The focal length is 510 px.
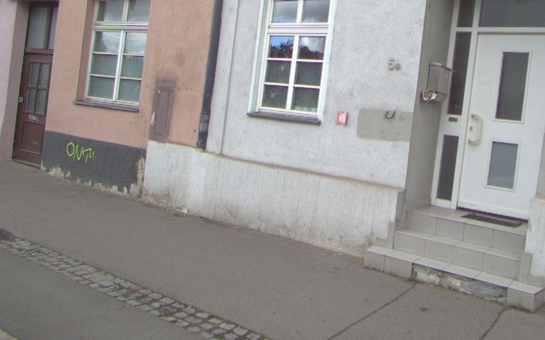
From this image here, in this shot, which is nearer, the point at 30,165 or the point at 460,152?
the point at 460,152

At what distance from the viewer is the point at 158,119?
7852 millimetres

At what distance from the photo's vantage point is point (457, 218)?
5.85 m

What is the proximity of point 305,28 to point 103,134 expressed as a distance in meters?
4.03

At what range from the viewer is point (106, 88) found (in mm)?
8897

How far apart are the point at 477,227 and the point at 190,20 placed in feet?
15.9

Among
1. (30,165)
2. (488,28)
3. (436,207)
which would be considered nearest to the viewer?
(488,28)

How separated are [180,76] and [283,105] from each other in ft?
5.76

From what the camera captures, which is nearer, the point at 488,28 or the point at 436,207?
the point at 488,28

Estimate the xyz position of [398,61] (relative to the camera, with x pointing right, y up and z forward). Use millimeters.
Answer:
(1420, 1176, 5550)

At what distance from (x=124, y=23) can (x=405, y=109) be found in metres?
5.23

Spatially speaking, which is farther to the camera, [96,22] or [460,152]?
[96,22]

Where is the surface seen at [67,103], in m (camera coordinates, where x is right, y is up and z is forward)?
(-3.53, 1.13, 9.21)

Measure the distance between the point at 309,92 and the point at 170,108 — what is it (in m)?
2.28

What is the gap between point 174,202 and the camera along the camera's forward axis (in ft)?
24.7

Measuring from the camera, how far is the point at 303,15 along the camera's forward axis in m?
6.48

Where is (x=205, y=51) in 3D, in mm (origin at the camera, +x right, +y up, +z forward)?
(-931, 1626, 7260)

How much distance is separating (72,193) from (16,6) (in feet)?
14.2

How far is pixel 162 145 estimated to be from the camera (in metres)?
7.75

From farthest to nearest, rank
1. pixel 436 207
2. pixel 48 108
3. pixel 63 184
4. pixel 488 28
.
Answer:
pixel 48 108, pixel 63 184, pixel 436 207, pixel 488 28

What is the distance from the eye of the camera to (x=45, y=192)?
314 inches

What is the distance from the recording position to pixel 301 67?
6753mm

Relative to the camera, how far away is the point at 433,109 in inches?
232
